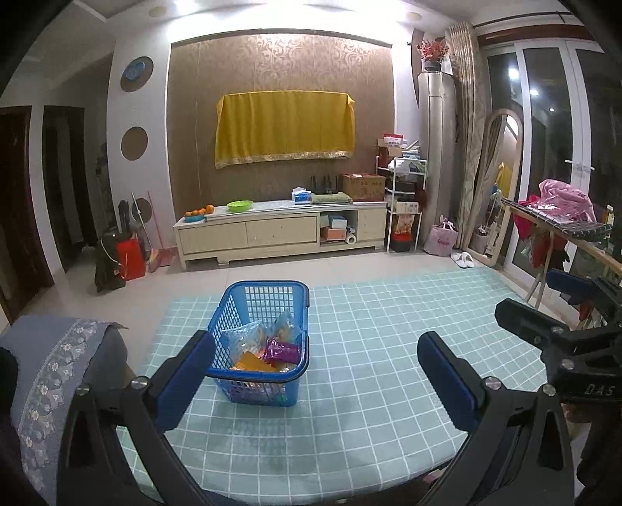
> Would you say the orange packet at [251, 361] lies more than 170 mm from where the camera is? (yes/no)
Yes.
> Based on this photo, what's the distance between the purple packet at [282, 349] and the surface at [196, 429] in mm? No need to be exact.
232
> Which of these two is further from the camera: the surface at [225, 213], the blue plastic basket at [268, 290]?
surface at [225, 213]
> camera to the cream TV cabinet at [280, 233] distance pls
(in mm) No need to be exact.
1773
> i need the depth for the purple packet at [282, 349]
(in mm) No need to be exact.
433
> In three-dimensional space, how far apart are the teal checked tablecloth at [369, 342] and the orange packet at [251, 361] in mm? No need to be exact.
276
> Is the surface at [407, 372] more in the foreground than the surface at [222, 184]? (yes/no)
Yes.
